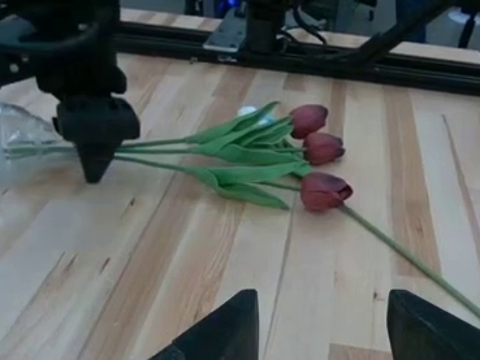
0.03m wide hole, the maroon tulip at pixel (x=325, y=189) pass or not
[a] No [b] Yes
a
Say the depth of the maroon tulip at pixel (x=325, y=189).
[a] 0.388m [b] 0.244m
a
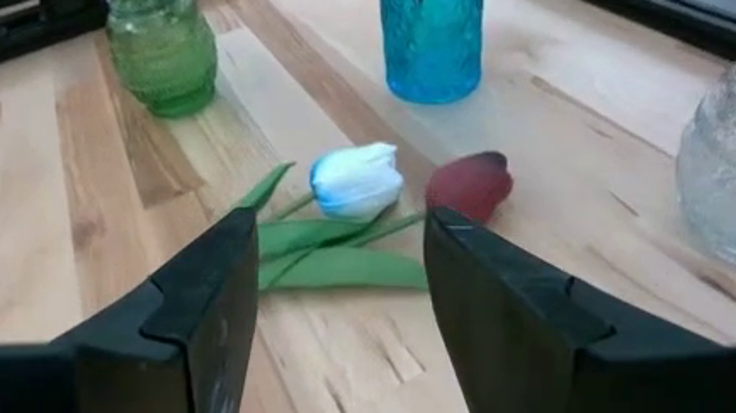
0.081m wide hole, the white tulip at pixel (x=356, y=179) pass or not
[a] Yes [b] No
a
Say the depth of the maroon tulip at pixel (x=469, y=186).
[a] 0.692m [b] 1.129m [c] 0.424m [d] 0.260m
d
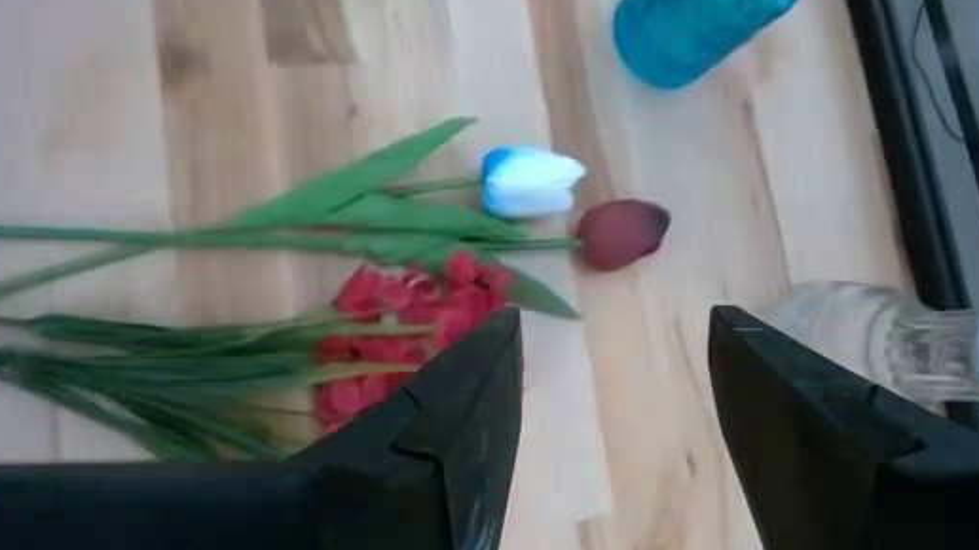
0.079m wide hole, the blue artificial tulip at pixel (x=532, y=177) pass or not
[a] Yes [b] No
a
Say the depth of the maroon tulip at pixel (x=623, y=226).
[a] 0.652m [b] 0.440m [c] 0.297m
c
